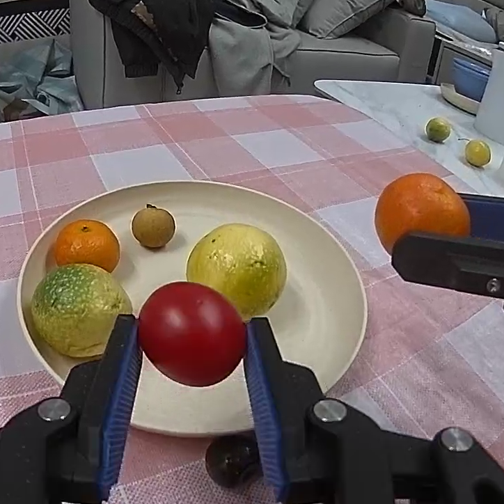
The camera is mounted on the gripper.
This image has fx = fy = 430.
**Question:** What's the camera's distance to the brown round fruit at (151,225)? Report lengths in millimetres. Answer in a sentence.
**Answer:** I'd estimate 277 millimeters.

**Question:** For the brown round fruit at (151,225), is its width over 70 millimeters? Yes or no?
**Answer:** no

**Question:** Edge to edge, how wide is the red tomato? Report lengths in millimetres. Tell me briefly.
**Answer:** Approximately 31 millimeters.

**Question:** Which would the camera see as farther away: the cream plate at (317,319) or the red tomato? Answer in a sentence.
**Answer:** It's the cream plate.

**Question:** How far from the red tomato at (189,332) is the cream plate at (317,319)? Report lengths in millimetres. Answer in a sentence.
**Answer:** The distance is about 153 millimeters.

